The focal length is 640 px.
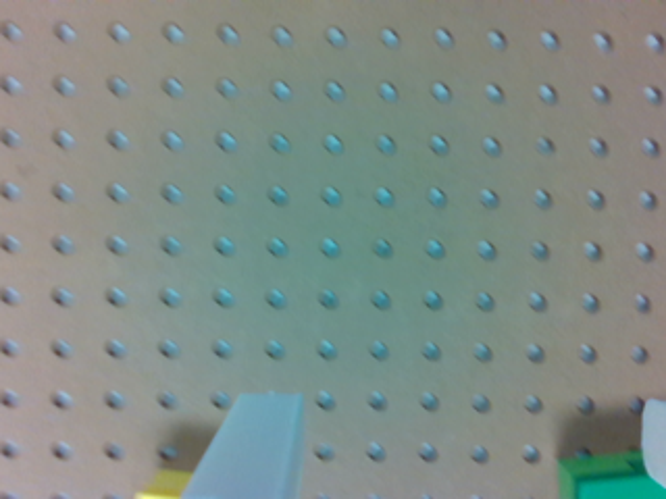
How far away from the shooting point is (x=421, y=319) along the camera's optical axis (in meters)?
0.310

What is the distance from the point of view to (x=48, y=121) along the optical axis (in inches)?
11.87

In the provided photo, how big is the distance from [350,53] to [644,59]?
0.456ft

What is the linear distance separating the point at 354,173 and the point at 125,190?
0.109 metres

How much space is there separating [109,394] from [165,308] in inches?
1.94

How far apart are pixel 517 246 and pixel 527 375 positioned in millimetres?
63

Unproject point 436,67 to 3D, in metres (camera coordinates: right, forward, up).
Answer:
(0.048, 0.303, 0.085)

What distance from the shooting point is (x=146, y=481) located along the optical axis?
312mm

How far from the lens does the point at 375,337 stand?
31.0cm

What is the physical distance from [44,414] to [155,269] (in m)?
0.088

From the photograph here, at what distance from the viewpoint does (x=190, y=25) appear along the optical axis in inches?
11.81

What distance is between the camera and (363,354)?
0.310 meters

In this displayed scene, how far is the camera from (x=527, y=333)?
31.1 centimetres

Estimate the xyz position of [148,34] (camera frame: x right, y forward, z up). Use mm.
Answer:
(-87, 300, 100)

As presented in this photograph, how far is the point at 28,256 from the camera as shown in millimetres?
305

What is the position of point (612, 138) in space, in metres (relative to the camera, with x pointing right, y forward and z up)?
(0.133, 0.307, 0.052)

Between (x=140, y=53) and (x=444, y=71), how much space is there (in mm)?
143

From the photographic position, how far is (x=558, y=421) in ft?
1.030
